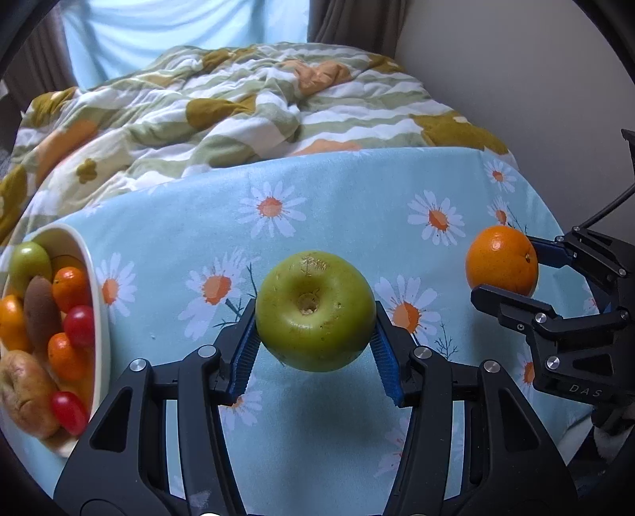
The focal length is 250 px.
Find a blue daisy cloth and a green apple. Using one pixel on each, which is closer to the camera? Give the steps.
Blue daisy cloth: pixel (181, 253), depth ≈ 16.4 cm
Green apple: pixel (316, 312), depth ≈ 8.4 cm
Depths: 8.4 < 16.4
Closer to the camera: green apple
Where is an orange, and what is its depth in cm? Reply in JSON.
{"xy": [501, 258], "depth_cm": 11.3}
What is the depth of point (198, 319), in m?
0.144
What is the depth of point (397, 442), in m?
0.116
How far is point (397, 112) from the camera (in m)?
0.568
